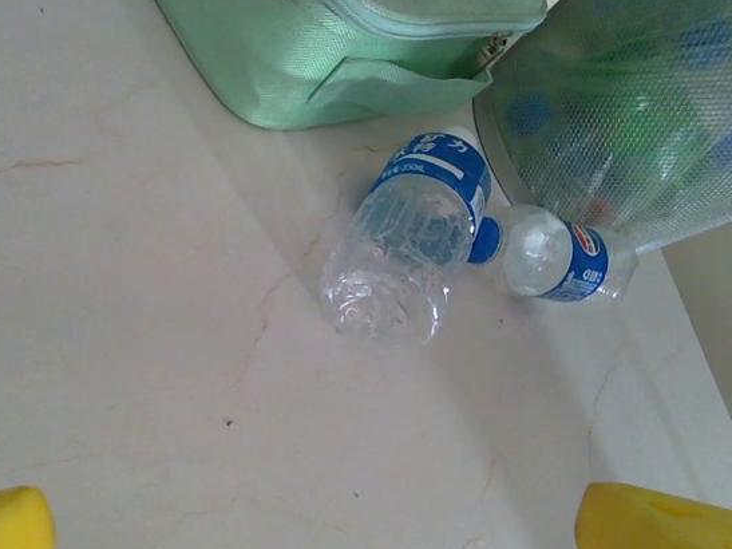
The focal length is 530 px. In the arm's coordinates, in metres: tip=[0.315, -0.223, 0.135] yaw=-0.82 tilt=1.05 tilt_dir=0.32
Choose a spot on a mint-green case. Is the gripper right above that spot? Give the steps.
Mint-green case: at (331, 50)
Going straight down, the gripper lands at: (114, 544)
Error right in the image: about 0.048 m
Error up in the image: about 0.210 m
Image right, in the arm's axes = (cos(yaw), sin(yaw)) = (cos(-0.82), sin(-0.82)) = (0.682, -0.731)
Image up, in the arm's axes = (-sin(yaw), cos(yaw)) = (0.731, 0.682)
Move = error right * image right + error up * image up = 0.048 * (0.682, -0.731) + 0.210 * (0.731, 0.682) = (0.186, 0.108) m
New position = tip + move = (0.315, -0.223) + (0.186, 0.108) = (0.501, -0.115) m
Distance to move = sqrt(0.186^2 + 0.108^2) = 0.215 m
Lined up (within 0.02 m)? 0.215 >= 0.02, so no
